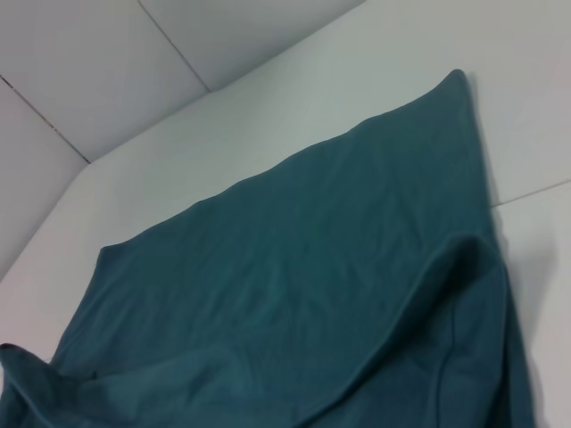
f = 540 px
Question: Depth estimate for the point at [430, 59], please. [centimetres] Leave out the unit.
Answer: 61.3

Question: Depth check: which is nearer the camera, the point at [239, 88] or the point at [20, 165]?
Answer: point at [239, 88]

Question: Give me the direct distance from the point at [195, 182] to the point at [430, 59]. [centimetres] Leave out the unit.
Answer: 36.0

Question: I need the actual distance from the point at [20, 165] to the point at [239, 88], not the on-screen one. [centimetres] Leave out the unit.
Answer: 51.1

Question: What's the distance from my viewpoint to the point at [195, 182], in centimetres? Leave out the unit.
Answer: 77.6

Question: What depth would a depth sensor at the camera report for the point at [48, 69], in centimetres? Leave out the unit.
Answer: 110.1

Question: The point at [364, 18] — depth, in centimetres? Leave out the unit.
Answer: 84.0

